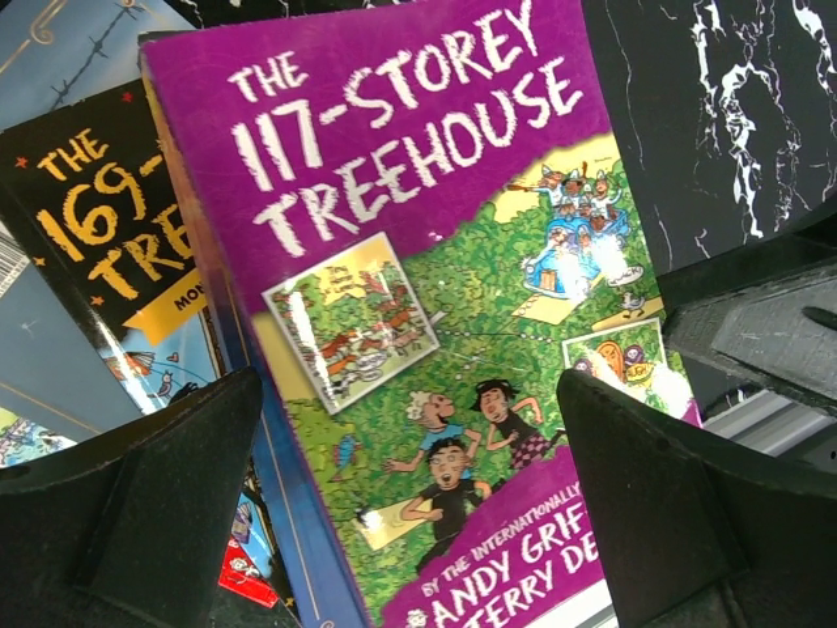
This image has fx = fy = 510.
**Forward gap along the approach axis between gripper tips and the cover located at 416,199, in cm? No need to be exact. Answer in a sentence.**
In the pointing direction, the distance still to close between the jaws and the cover located at 416,199 is 4 centimetres.

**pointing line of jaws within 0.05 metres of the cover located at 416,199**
Yes

